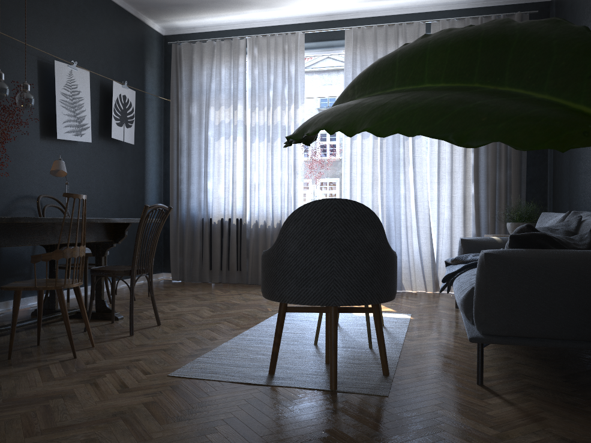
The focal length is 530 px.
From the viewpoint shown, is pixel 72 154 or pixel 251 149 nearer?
pixel 72 154

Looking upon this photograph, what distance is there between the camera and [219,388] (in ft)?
7.38

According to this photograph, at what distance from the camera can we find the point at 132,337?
322 centimetres

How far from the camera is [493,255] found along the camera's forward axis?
7.36 feet

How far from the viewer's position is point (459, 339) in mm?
3228

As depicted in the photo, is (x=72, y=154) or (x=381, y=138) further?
(x=381, y=138)

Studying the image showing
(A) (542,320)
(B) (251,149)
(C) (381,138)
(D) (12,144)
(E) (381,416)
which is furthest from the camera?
(B) (251,149)

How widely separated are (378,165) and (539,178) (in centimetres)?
161

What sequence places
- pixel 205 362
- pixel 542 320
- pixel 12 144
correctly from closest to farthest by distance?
pixel 542 320
pixel 205 362
pixel 12 144

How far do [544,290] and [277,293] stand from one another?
1114mm

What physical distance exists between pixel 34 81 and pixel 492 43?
4.83 m

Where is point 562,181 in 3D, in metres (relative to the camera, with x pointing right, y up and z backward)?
(2.38, 0.35, -4.74)

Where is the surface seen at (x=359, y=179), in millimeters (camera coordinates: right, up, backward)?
(677, 447, -5661)

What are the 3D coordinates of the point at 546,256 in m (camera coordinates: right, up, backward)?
(1.05, -0.15, -2.22)

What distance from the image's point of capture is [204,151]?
6113 mm

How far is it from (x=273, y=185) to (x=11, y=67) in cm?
272

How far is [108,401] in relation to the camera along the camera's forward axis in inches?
82.1

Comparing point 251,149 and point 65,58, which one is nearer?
point 65,58

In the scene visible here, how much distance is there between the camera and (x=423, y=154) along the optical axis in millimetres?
5469

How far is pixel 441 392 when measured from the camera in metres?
2.21

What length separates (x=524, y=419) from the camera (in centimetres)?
191

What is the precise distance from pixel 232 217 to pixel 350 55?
2.18 meters

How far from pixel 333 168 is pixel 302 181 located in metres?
0.49
